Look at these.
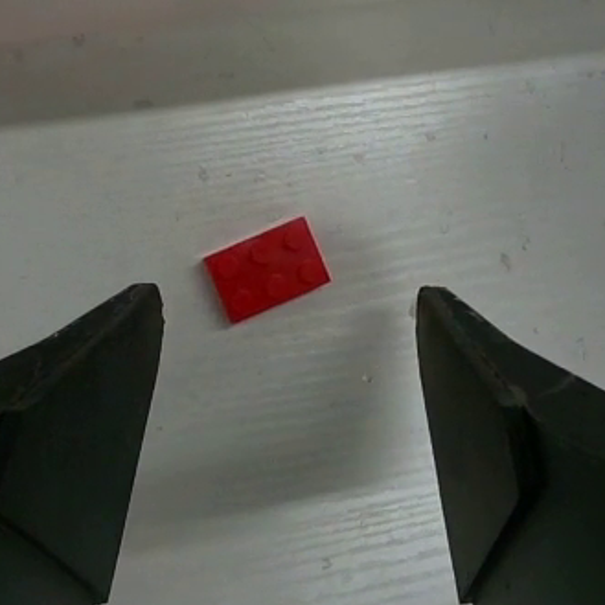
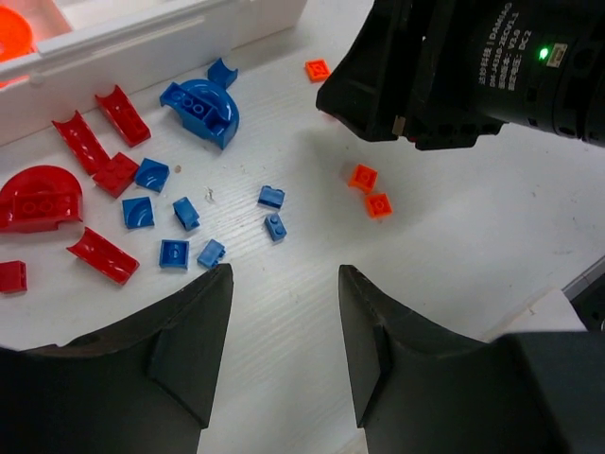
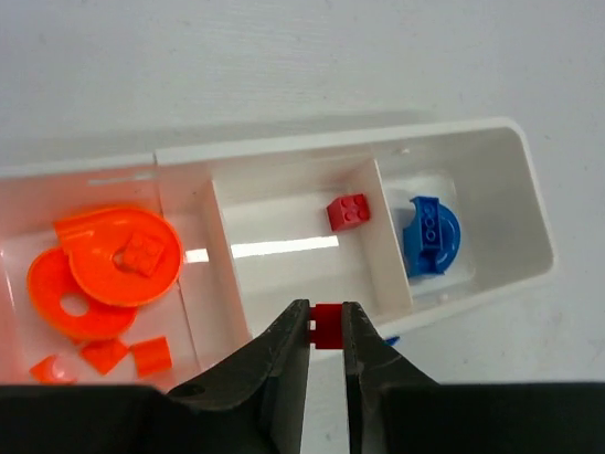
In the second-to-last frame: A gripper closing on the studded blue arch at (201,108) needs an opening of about 5.1 cm.
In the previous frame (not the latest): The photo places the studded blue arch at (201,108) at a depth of 23.9 cm.
